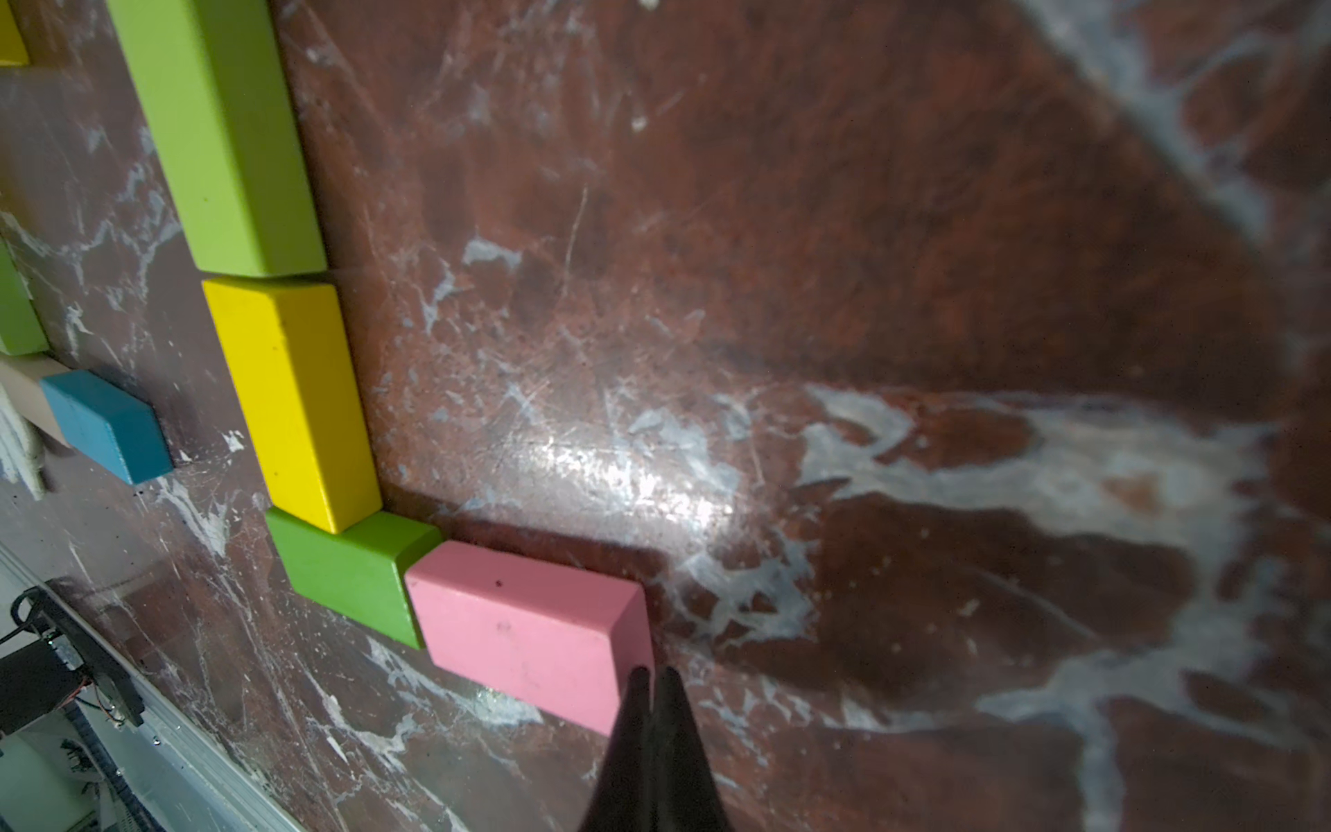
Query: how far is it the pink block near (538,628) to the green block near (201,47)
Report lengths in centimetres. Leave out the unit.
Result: 12.2
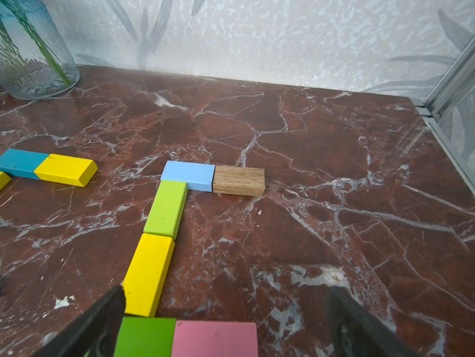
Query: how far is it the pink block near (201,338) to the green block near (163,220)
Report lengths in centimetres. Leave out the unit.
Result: 9.9
